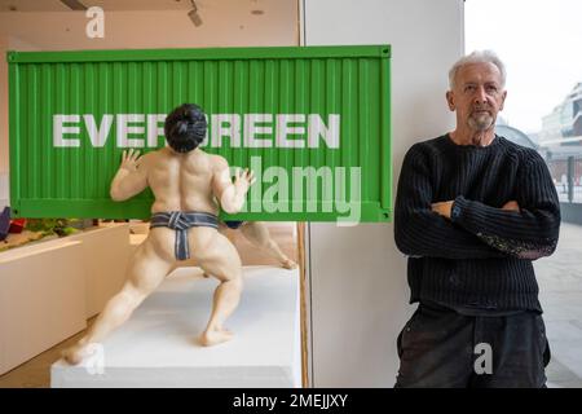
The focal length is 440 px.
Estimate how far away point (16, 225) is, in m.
3.034
